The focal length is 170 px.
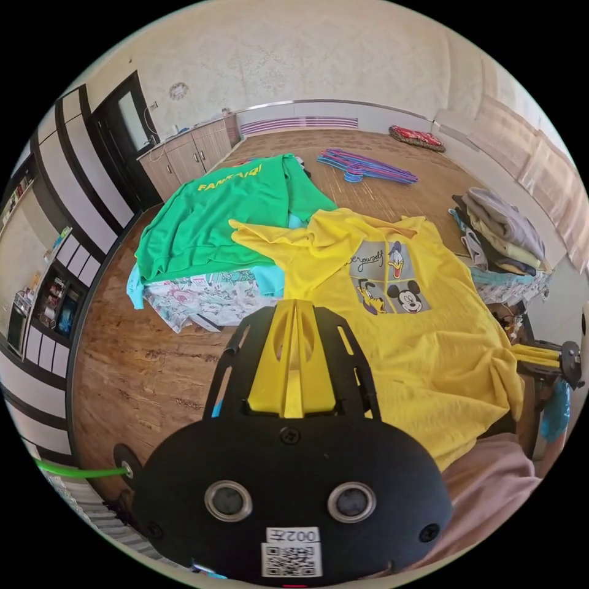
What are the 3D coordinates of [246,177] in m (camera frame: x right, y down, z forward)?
(-0.218, -0.524, 0.619)

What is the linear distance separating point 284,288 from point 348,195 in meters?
0.473

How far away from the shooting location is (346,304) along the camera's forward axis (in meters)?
0.319

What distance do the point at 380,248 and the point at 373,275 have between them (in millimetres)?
70

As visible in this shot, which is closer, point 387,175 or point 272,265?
point 272,265

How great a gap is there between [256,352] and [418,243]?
0.516 meters

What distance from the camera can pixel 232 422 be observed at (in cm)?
4.8

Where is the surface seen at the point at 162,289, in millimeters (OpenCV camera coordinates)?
(-468, -35, 493)

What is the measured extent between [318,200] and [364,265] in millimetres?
287

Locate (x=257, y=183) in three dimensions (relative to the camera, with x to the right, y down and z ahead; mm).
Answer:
(-151, -444, 564)

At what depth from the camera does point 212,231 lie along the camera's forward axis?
462mm

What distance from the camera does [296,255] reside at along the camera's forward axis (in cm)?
38.0

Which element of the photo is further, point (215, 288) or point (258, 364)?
point (215, 288)

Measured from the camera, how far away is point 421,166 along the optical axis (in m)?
0.813

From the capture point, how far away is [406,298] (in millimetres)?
351

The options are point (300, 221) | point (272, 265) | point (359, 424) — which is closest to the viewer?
point (359, 424)

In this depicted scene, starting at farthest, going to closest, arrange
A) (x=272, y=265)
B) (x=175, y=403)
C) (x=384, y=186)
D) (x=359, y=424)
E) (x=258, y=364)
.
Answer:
1. (x=175, y=403)
2. (x=384, y=186)
3. (x=272, y=265)
4. (x=258, y=364)
5. (x=359, y=424)

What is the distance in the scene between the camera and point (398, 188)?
1.991ft

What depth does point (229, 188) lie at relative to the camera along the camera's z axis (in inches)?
22.29

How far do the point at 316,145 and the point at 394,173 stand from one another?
81.0 cm

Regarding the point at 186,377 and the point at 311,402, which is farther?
the point at 186,377

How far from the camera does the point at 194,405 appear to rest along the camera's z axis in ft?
2.600

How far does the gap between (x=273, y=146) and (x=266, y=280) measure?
4.626ft
